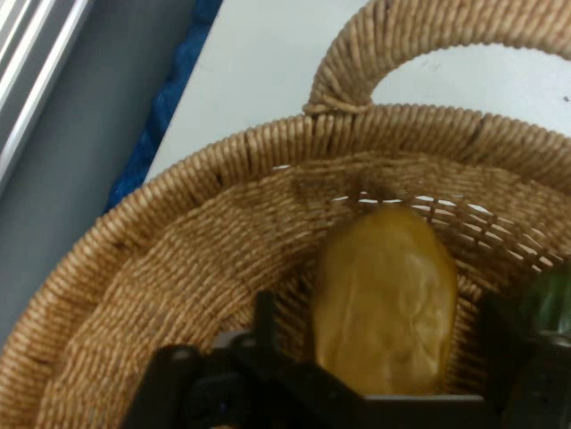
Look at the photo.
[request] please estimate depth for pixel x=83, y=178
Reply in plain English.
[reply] Looks like 514 millimeters.
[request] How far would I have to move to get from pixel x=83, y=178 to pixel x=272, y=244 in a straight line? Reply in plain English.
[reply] Straight line: 349 millimeters.
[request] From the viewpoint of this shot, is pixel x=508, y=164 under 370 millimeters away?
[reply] Yes.
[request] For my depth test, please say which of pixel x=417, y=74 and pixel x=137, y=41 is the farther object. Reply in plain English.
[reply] Pixel x=137, y=41 is deeper.
